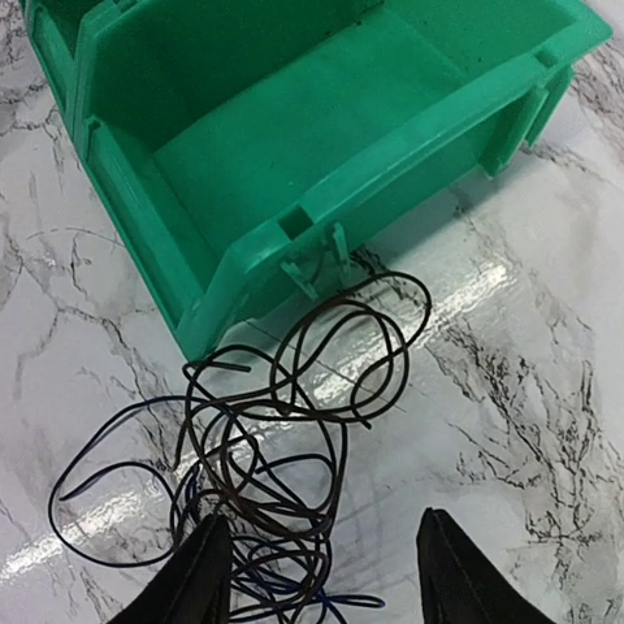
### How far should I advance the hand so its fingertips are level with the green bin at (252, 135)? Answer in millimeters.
149 mm

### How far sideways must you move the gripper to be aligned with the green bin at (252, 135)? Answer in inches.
1.3 in to the left

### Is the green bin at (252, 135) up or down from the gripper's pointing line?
up

